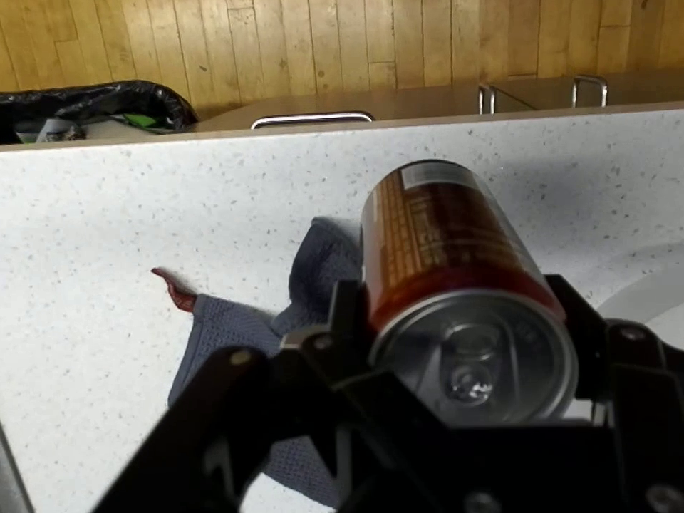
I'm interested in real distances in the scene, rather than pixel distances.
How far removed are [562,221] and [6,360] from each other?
408 millimetres

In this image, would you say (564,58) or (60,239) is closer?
(60,239)

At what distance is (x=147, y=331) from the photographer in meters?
0.375

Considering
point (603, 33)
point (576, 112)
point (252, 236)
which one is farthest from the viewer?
point (603, 33)

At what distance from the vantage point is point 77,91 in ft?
2.390

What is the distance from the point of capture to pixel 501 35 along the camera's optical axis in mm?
1092

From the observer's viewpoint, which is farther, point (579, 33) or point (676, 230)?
point (579, 33)

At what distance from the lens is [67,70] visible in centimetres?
121.4

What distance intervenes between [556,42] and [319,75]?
50.5 cm

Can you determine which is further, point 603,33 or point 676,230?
point 603,33

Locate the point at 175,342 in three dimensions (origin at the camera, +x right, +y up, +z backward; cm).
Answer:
(-11.8, -6.1, -37.5)

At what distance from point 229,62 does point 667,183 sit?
3.425ft

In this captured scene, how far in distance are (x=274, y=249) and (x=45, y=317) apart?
181 mm

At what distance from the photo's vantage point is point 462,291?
12.3cm

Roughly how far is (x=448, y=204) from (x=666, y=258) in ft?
0.726

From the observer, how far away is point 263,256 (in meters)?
0.342

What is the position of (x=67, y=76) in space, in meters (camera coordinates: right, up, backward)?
(-0.633, 0.415, -1.220)

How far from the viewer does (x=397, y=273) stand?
0.138 m

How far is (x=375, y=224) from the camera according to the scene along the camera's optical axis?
173mm

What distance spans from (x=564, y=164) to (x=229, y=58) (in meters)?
1.013

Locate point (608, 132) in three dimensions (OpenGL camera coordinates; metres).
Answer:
(0.149, 0.069, -0.290)

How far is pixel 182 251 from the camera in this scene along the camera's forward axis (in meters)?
0.349

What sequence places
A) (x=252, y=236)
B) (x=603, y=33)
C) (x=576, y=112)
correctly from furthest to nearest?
(x=603, y=33) → (x=252, y=236) → (x=576, y=112)
